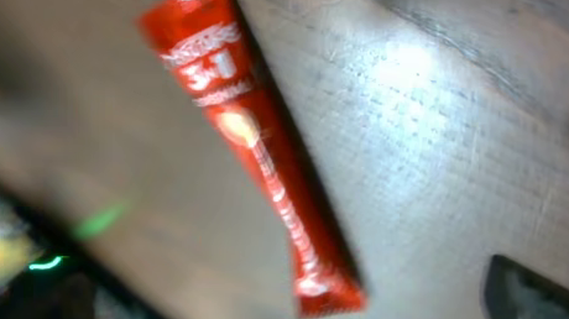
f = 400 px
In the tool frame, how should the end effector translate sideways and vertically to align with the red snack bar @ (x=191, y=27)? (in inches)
left: 1.2 and up: 2.1
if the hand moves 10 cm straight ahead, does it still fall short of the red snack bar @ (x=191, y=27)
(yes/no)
no
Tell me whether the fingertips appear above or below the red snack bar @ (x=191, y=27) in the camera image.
below
